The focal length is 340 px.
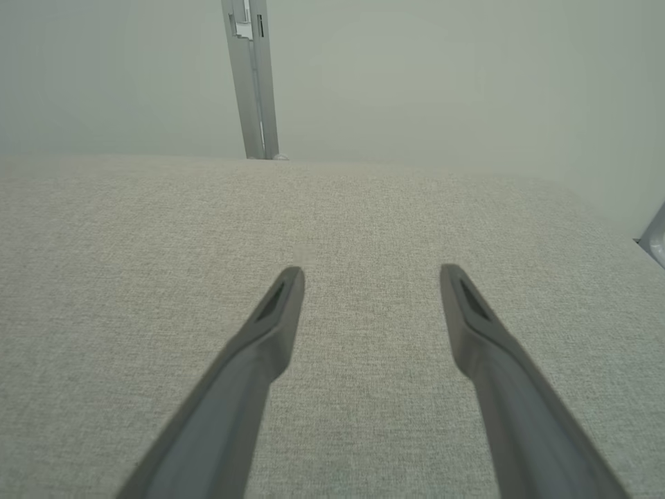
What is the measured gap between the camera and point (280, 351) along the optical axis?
8.7cm

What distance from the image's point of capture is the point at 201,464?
5.8 centimetres

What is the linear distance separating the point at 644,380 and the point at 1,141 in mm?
1063

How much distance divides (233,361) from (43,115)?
0.856 meters

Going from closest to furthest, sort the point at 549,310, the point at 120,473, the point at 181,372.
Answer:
the point at 120,473
the point at 181,372
the point at 549,310

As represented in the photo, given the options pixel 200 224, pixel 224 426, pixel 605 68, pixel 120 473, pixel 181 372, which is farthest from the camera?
pixel 605 68

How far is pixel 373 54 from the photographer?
23.70 inches

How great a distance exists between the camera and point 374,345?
0.710ft

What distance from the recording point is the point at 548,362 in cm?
21.2

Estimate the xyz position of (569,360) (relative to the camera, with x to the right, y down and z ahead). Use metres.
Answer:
(0.157, 0.074, 0.213)

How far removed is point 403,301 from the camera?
0.245 metres

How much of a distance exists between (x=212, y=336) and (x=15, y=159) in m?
0.395

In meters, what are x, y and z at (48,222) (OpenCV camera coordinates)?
(-0.248, -0.024, 0.307)

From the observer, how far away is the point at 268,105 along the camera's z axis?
0.663m

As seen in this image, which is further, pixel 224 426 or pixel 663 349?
pixel 663 349

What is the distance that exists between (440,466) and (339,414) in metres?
0.058

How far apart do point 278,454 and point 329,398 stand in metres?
0.038

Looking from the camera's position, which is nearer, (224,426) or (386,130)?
(224,426)

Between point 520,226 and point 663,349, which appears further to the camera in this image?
point 520,226

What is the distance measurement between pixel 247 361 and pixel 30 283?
0.262m

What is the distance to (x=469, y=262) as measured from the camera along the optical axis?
283mm

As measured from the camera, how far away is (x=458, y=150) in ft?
2.298

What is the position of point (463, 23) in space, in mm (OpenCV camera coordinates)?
(225, -391, 564)
